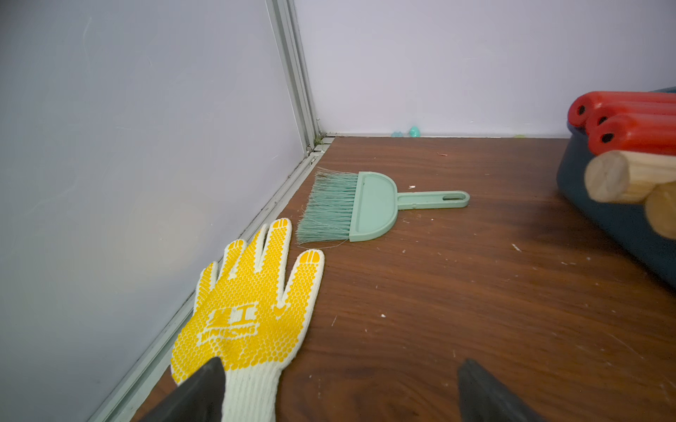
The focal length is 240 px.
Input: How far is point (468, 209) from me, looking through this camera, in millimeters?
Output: 275 millimeters
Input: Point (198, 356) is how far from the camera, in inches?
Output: 7.4 inches
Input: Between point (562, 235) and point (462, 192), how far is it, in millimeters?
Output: 99 millimeters
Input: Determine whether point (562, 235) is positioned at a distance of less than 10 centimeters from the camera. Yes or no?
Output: no
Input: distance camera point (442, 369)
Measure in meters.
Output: 0.167 meters
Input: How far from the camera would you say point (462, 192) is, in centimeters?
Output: 28.2 centimeters
